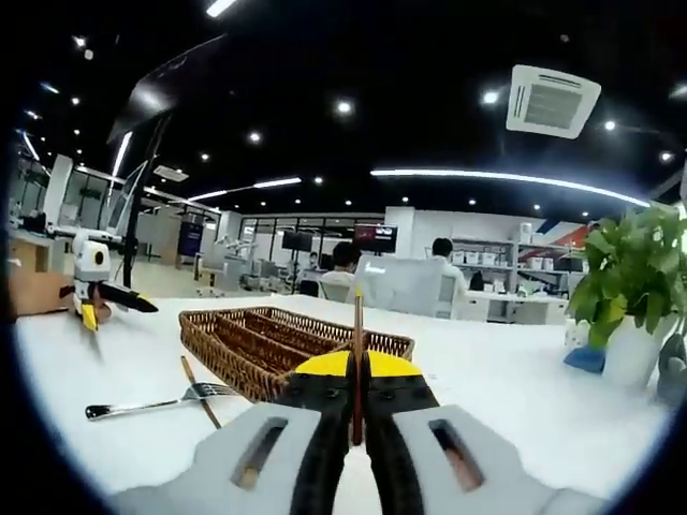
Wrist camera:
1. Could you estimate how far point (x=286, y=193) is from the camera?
4510 mm
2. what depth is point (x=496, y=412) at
175 mm
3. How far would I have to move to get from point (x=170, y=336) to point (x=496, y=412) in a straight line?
468 mm
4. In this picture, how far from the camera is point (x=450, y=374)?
288 mm
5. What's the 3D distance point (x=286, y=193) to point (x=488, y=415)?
4827 mm
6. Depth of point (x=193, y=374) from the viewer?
186 mm
